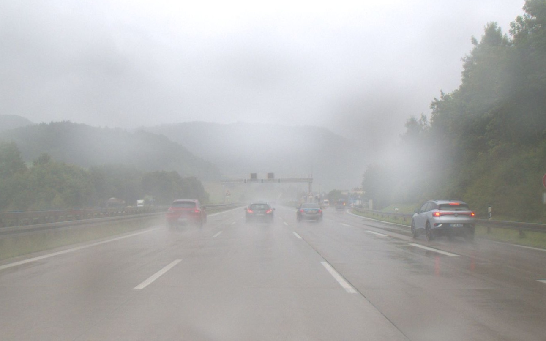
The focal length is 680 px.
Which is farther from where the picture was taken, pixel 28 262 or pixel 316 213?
pixel 316 213

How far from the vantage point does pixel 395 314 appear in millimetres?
9527

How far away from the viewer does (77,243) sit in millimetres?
24615

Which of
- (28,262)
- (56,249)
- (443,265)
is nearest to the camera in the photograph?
(28,262)

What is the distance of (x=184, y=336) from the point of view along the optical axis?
7.91m

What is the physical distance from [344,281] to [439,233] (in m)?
13.6

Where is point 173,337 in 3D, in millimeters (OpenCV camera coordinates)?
(-1125, 1793, 7651)

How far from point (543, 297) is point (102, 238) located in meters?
17.5

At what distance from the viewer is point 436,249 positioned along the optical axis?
22585mm

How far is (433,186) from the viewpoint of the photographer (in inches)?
2457

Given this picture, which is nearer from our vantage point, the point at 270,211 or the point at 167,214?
the point at 167,214

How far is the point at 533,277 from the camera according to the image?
82.6ft

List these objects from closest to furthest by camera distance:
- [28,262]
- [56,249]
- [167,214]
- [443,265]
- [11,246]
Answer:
[28,262] < [11,246] < [56,249] < [443,265] < [167,214]

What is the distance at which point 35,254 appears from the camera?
66.2ft

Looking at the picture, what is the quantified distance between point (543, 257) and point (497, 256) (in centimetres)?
164

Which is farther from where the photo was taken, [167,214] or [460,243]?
[167,214]

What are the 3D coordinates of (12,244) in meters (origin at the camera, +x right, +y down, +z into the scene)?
(-7.54, 2.04, 19.82)

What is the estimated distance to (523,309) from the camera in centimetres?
2515

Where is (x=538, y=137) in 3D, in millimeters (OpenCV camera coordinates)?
(9901, -1153, 25352)

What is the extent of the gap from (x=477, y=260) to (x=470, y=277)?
0.70 m

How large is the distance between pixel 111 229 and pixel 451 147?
4057 centimetres

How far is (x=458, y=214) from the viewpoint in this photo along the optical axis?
25750 millimetres

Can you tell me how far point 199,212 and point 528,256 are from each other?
17.0 m
